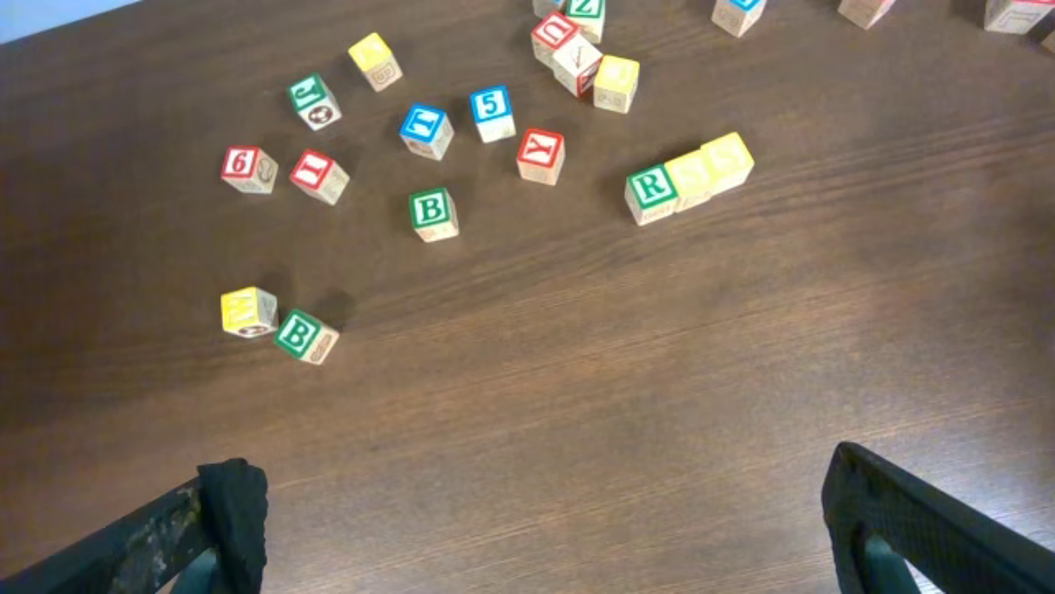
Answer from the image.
The blue-faced cube near <492, 106> and the yellow cube near <731, 164> are 7.6 inches apart.
From the image, the width of the yellow cube near <731, 164> is estimated at 1.3 inches.
